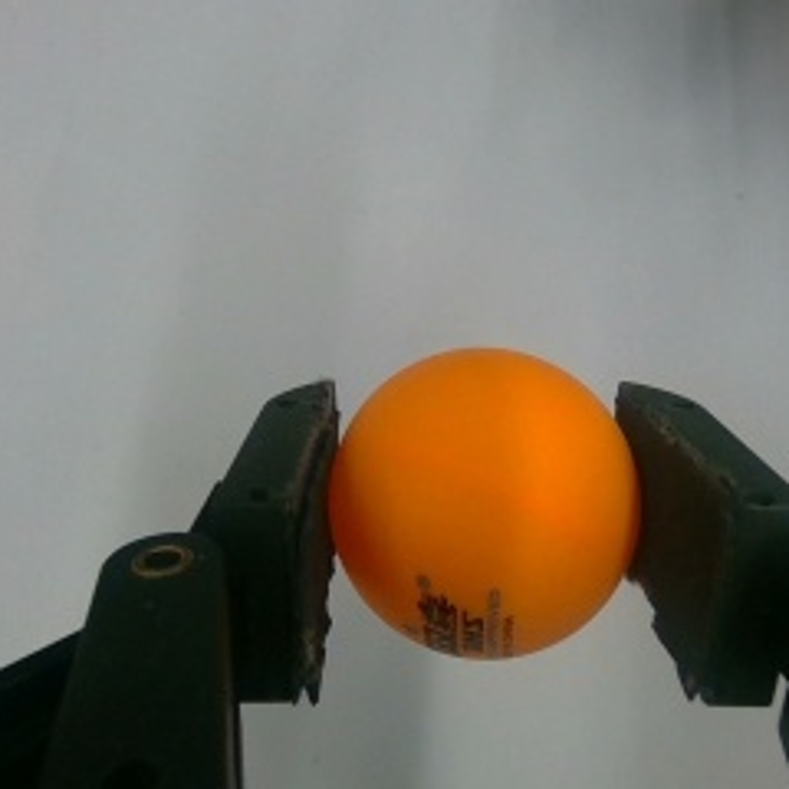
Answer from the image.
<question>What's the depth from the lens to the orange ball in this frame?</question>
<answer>roughly 2.8in</answer>
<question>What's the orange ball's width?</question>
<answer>roughly 1.4in</answer>
